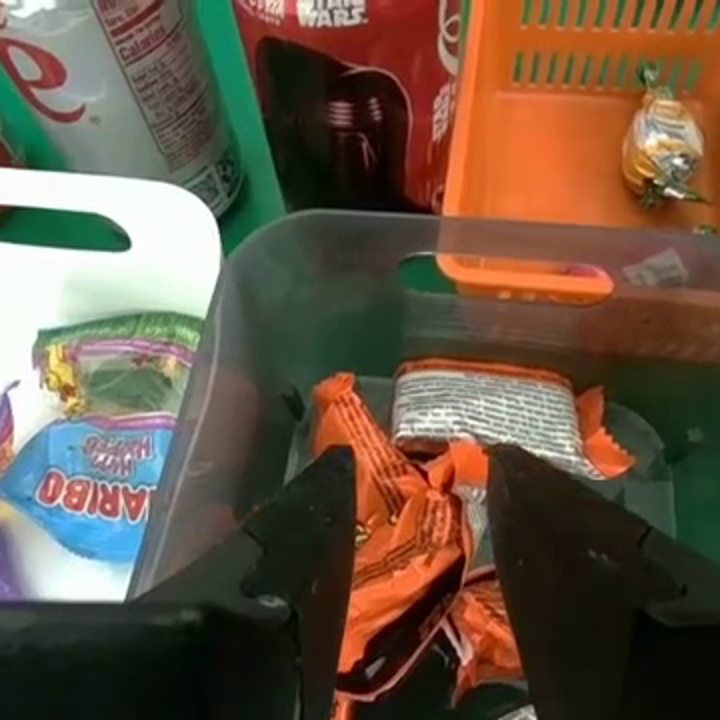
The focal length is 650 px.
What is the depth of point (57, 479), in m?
0.203
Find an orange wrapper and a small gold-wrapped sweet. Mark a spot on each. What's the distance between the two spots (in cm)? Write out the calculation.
Orange wrapper: pixel (493, 403), depth ≈ 19.5 cm
Small gold-wrapped sweet: pixel (663, 151), depth ≈ 23.2 cm
Offset across the image ≈ 11.3 cm
Depth offset = 23.2 − 19.5 = 3.7 cm
Straight-line distance = √(offset across the image² + depth offset²) = √(11.3² + 3.7²) = 11.9 cm
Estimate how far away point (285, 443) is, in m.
0.213
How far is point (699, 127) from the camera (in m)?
0.264
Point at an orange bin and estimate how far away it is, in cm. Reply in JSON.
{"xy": [557, 51], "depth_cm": 26.6}
